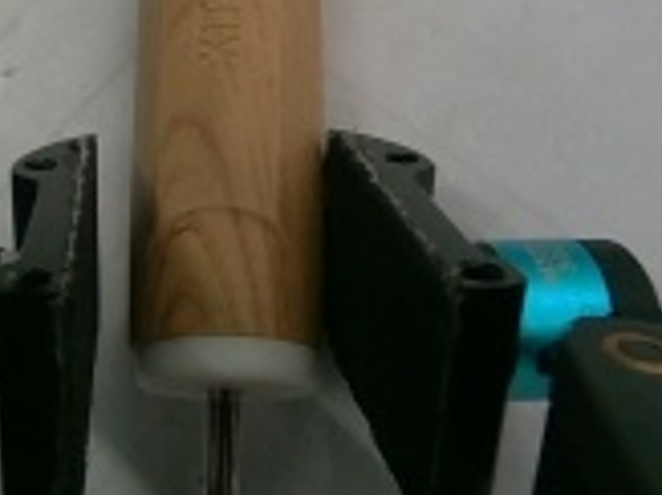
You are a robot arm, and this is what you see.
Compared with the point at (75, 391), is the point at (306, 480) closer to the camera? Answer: no
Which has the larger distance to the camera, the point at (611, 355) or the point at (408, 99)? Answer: the point at (408, 99)
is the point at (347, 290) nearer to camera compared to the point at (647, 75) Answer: yes
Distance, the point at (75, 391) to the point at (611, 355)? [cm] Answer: 4.2 centimetres
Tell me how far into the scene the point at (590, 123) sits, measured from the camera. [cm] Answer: 11.5 centimetres
